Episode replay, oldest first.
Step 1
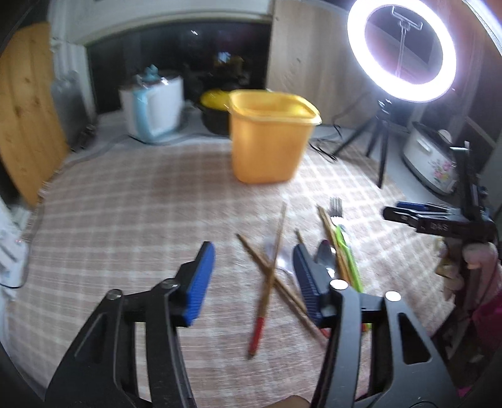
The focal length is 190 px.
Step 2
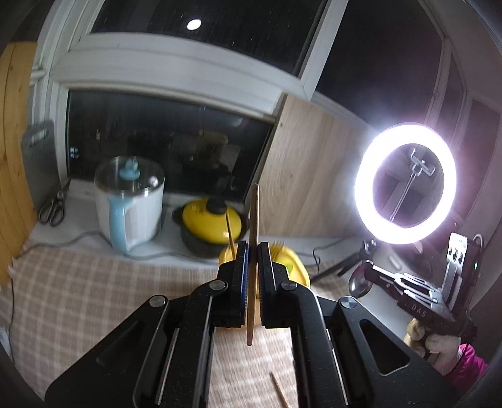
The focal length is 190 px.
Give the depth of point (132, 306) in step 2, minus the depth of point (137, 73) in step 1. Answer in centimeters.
-17.4cm

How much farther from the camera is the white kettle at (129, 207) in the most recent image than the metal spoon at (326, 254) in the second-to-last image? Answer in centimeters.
4.5cm

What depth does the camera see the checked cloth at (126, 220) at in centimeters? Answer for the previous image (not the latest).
29.0cm

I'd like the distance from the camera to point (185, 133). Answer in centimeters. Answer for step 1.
43.8cm

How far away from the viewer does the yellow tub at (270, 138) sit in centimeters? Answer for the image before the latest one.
27.1cm

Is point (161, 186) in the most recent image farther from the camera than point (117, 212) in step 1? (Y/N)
Y

